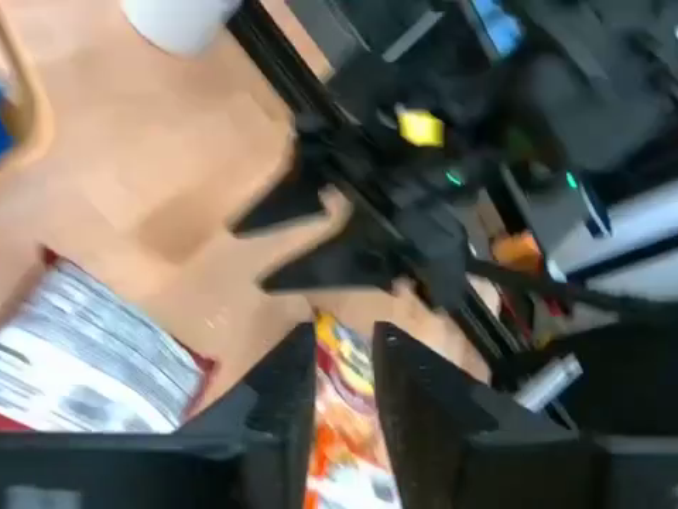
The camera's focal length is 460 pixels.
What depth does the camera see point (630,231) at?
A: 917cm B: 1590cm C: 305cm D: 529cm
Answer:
C: 305cm
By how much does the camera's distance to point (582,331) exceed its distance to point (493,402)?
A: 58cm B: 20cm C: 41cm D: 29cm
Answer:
A: 58cm
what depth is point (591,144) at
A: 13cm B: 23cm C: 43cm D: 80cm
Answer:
B: 23cm
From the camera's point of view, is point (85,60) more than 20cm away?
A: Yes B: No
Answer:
A: Yes
